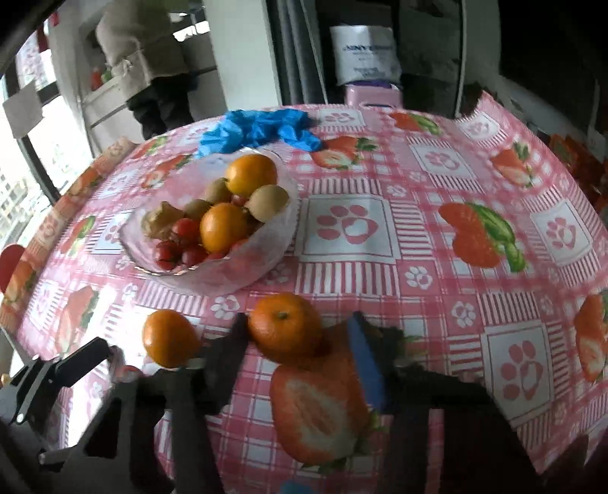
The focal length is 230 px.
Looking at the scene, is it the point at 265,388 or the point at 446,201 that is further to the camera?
the point at 446,201

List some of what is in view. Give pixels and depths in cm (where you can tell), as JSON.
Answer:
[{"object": "glass bowl", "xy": [243, 274]}, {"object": "tangerine", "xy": [285, 326], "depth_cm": 10.5}]

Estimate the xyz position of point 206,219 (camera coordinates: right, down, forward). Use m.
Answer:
(-0.061, -0.027, 0.145)

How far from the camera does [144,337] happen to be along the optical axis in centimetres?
10.8

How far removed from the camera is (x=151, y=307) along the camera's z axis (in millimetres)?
152

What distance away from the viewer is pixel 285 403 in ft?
0.350

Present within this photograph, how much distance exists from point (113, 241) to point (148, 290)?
0.114m

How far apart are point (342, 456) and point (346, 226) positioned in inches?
6.09

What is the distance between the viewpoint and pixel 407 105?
1.082 m

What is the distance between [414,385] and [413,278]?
9.4 cm

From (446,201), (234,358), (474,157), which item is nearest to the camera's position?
(234,358)

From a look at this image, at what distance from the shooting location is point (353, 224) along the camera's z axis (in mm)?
177

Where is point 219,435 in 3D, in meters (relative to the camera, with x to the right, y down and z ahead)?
(-0.044, 0.097, 0.097)

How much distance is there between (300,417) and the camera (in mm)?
101

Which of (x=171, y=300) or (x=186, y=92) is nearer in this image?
(x=171, y=300)

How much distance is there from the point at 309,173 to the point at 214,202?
4.07 inches

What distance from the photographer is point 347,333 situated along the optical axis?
0.414ft

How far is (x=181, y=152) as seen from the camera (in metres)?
0.323
